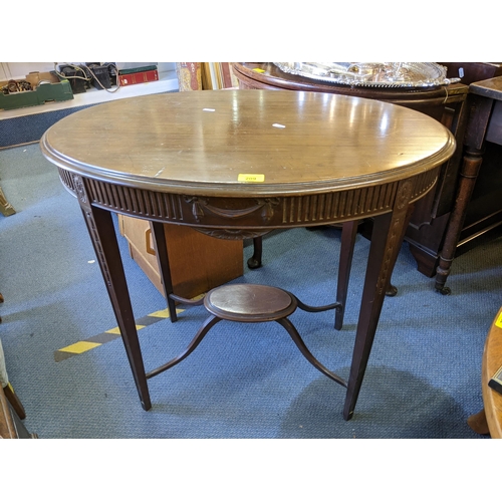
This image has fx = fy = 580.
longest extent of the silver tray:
55 centimeters
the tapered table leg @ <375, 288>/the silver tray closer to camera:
the tapered table leg
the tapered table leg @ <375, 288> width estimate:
5 centimeters
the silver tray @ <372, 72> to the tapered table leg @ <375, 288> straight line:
75 centimeters
